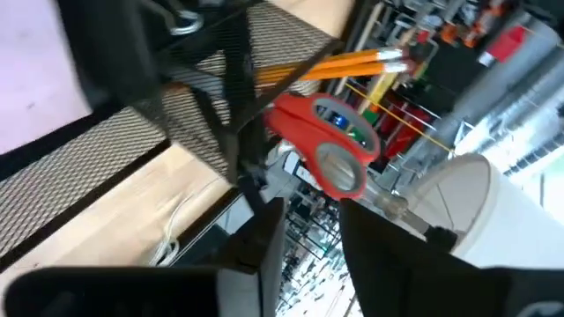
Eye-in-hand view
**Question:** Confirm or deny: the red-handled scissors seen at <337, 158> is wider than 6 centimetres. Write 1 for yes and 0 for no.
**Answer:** 1

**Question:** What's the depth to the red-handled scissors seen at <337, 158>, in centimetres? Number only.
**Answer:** 19.1

